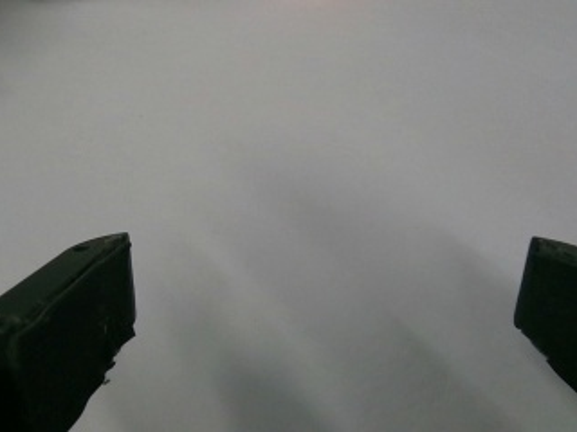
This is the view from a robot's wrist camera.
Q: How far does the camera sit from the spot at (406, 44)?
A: Somewhere near 20.7 cm.
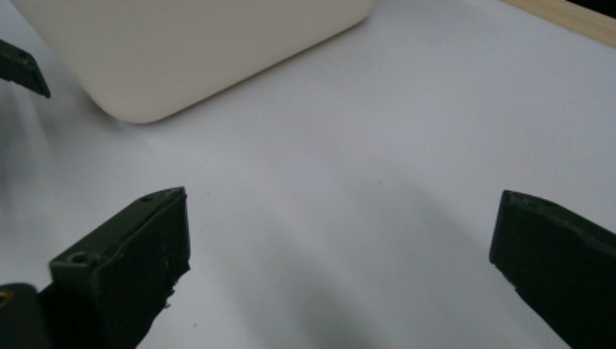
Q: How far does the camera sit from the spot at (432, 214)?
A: Somewhere near 18.0 cm.
